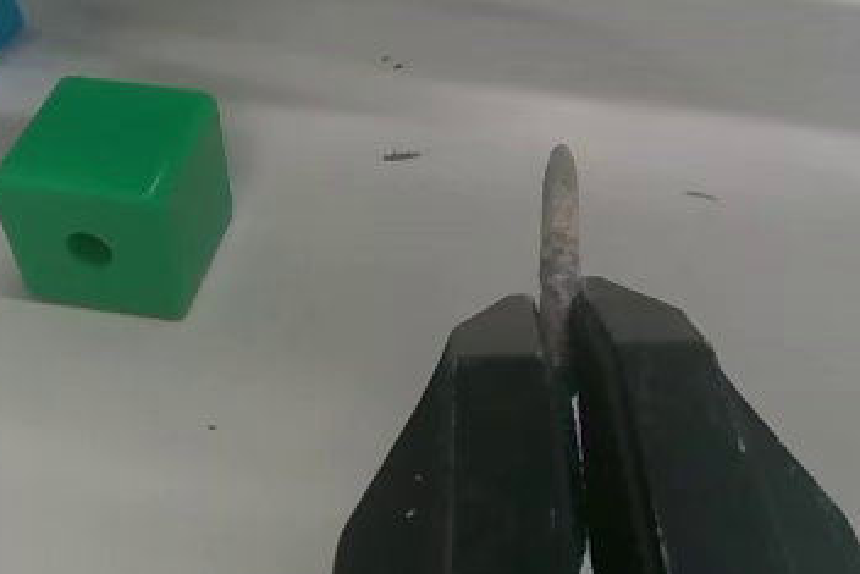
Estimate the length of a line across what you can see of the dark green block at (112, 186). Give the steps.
Real size ≈ 3.9 cm
Opposite edges: (96, 307), (126, 82)
Size in pixels = √((126 - 96)² + (307 - 82)²) = 227 px
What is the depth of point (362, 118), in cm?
21.2
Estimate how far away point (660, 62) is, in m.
0.235
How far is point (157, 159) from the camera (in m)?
0.155
